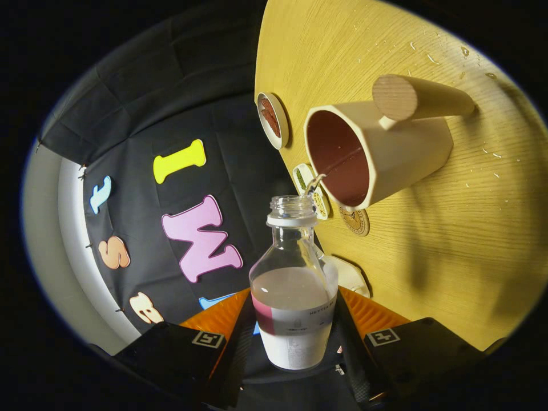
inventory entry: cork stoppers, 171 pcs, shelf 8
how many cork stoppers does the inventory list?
it lists 171 pcs of cork stoppers.
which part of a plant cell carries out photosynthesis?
the chloroplast
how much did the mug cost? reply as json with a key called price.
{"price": "can't tell from the photo"}
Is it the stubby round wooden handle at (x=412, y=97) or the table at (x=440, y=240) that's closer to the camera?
The stubby round wooden handle is closest.
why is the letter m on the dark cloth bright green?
it isn't green, that letter is pinkish purple.
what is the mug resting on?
a wooden tabletop
